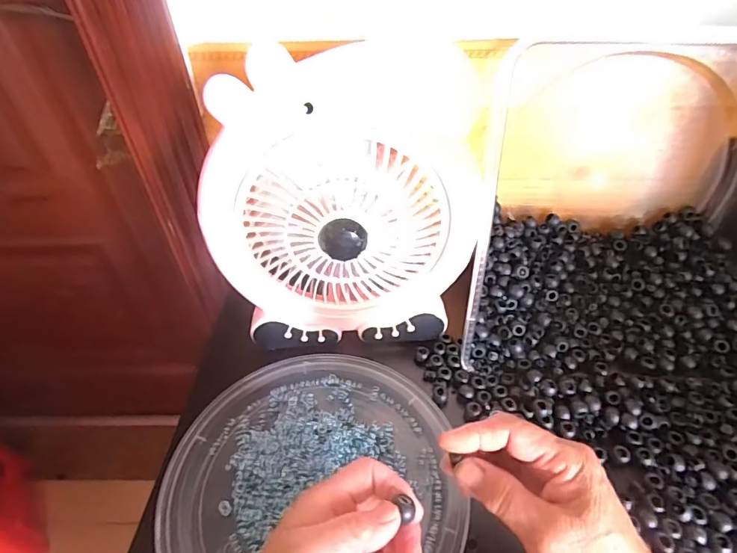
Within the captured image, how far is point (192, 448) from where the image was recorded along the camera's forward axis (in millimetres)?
385

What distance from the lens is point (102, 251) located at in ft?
2.809

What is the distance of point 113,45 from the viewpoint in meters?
0.410

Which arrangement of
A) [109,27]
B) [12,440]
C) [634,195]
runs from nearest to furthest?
[109,27] → [634,195] → [12,440]

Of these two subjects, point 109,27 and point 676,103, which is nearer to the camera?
point 109,27

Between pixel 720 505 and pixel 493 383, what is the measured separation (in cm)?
18.8

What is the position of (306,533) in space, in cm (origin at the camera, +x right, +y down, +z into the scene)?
(-3.2, 13.4, 23.4)

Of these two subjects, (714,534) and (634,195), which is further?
(634,195)

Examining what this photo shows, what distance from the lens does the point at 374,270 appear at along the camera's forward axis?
1.385 feet

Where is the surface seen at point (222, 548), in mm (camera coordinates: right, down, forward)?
(-109, 203, 337)

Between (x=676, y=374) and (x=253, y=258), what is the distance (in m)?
0.423

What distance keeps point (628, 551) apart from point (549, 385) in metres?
0.192

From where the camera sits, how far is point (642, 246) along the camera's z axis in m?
0.497

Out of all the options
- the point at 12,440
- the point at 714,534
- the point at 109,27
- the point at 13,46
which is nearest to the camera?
the point at 714,534

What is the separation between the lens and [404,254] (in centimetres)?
41.5

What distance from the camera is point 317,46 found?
33.0cm

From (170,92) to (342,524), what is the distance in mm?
413

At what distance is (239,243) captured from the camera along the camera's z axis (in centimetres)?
40.4

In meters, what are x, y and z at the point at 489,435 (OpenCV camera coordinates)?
(0.072, 0.094, 0.266)

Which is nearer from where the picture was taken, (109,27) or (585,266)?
(109,27)

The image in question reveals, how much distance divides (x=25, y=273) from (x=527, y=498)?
1183mm

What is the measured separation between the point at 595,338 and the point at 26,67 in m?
0.783

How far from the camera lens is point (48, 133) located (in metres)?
0.672
